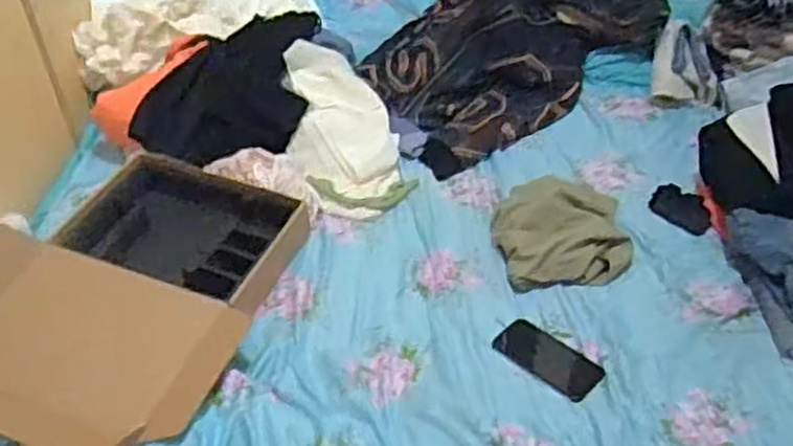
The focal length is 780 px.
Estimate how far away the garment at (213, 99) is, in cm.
152.5
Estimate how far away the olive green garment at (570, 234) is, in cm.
135.4
